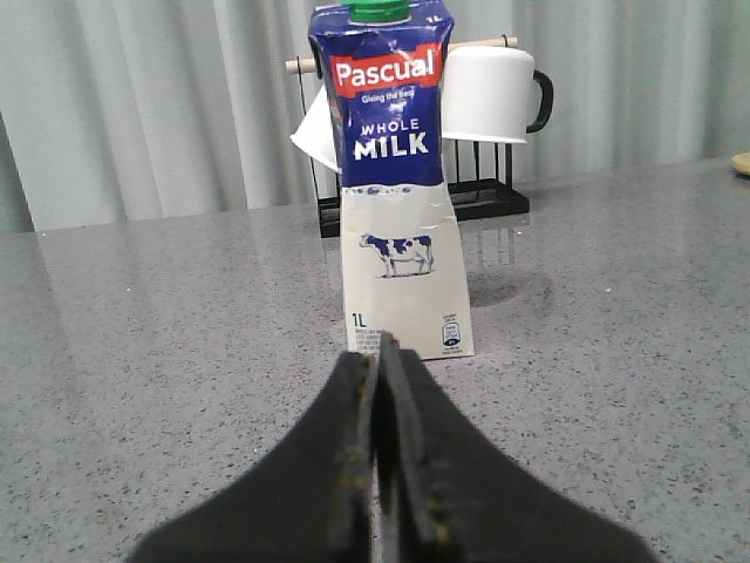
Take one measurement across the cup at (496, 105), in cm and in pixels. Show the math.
Real size ~ 8.6 cm
Opposite edges: (493, 142), (501, 47)
Size in the image = sqrt((501 - 493)**2 + (142 - 47)**2) = 95 px
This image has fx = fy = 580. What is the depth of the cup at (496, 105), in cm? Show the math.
Depth = focal length * real size / size in the image = 580 * 8.6 / 95 = 52.5 cm
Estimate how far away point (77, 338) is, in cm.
42.8
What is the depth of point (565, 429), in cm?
27.1
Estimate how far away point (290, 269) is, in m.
0.529
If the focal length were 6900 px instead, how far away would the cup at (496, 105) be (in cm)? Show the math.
Depth = focal length * real size / size in the image = 6900 * 8.6 / 95 = 624.6 cm
